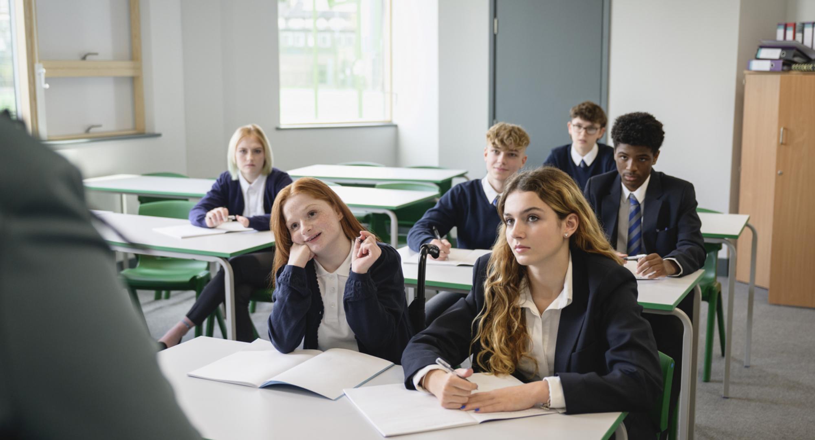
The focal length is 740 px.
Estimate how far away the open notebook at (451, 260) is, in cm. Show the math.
Edge pixels: (398, 250), (489, 252)
True size ≈ 37.6 cm
Apparent size = √((489 − 398)² + (252 − 250)²) = 91 px
Distance from the camera = focal length × true size ÷ apparent size = 740 × 37.6 ÷ 91 = 305.8 cm
